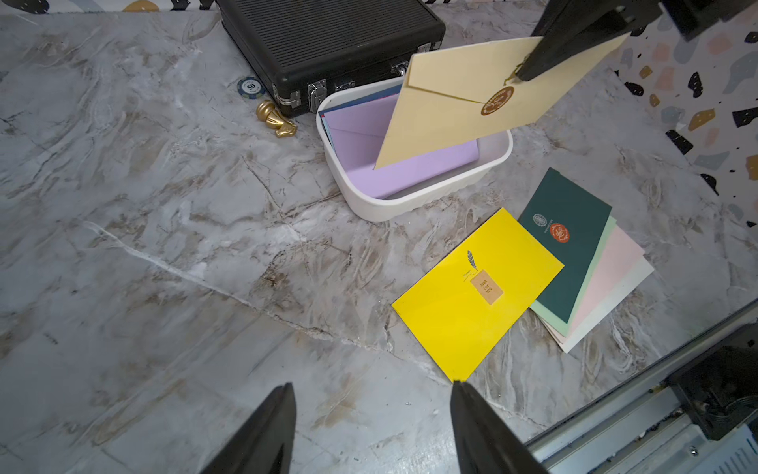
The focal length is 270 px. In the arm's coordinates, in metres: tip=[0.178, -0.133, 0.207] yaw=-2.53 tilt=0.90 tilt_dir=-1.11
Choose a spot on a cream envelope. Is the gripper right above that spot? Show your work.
Cream envelope: pixel (458, 111)
Spot straight below the gripper: (338, 380)
Error right in the picture ≈ 0.081 m
Error up in the picture ≈ 0.195 m
Picture right, in the arm's axes = (cos(yaw), sin(yaw)) = (cos(-2.53), sin(-2.53)) = (-0.819, -0.574)
Picture up, in the arm's axes = (-sin(yaw), cos(yaw)) = (0.574, -0.819)
Move = error right × picture right + error up × picture up = 0.081 × (-0.819, -0.574) + 0.195 × (0.574, -0.819) = (0.046, -0.206) m
Goal = tip + move = (0.178, -0.133) + (0.046, -0.206) = (0.224, -0.339) m
Distance to move = √(0.046² + (-0.206)²) = 0.211 m
Lined up (within 0.02 m)? 0.211 ≥ 0.02, so no
